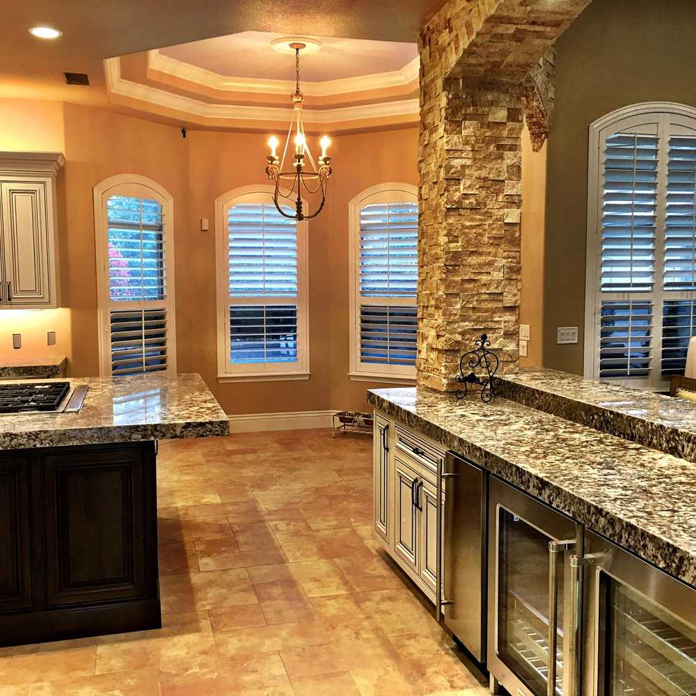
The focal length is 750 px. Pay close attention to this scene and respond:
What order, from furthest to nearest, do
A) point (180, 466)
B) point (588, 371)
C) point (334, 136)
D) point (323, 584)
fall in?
point (334, 136)
point (180, 466)
point (588, 371)
point (323, 584)

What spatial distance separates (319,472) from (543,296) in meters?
2.32

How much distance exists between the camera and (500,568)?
262cm

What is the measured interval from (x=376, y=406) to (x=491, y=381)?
0.61 meters

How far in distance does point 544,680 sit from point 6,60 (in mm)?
4879

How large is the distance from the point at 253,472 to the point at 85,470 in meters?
2.83

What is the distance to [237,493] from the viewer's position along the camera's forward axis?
5.42 m

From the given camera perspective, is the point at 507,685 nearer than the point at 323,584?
Yes

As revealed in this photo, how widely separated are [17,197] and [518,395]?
419 centimetres

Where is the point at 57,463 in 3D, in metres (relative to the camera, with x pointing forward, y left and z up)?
(3.18, 1.23, -0.49)

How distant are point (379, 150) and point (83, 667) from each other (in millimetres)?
5364

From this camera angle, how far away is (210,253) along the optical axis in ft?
23.5

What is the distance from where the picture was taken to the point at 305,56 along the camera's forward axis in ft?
19.7

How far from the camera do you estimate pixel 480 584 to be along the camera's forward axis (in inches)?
109

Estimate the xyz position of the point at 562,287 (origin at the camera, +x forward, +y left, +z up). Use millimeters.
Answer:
(4789, -1365, 384)

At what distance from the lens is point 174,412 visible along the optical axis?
10.8 feet

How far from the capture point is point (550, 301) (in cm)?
477

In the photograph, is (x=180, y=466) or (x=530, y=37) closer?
(x=530, y=37)

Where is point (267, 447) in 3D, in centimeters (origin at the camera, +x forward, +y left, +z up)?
(682, 73, -91)

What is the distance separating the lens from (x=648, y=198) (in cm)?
488

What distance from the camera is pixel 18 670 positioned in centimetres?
297

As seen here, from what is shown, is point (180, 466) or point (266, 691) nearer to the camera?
point (266, 691)

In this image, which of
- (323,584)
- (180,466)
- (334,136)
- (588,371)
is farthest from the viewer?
(334,136)
